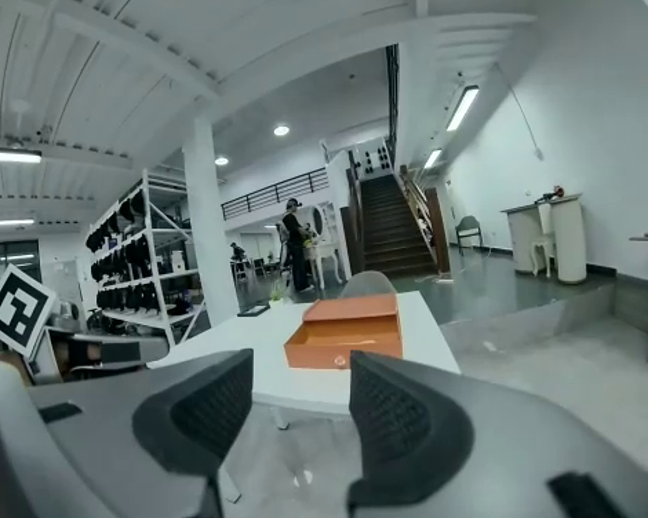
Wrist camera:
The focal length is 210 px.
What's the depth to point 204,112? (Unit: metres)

1.725 m

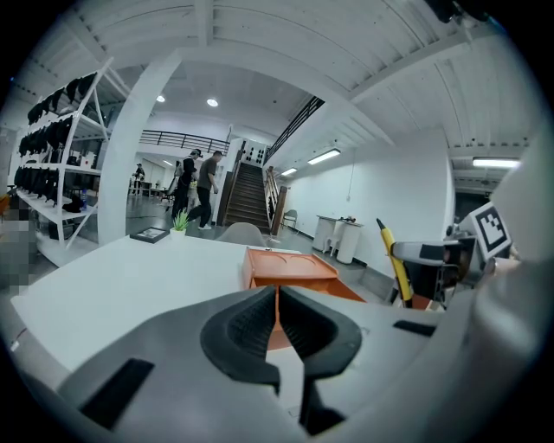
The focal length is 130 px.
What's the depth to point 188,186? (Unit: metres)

2.688 m

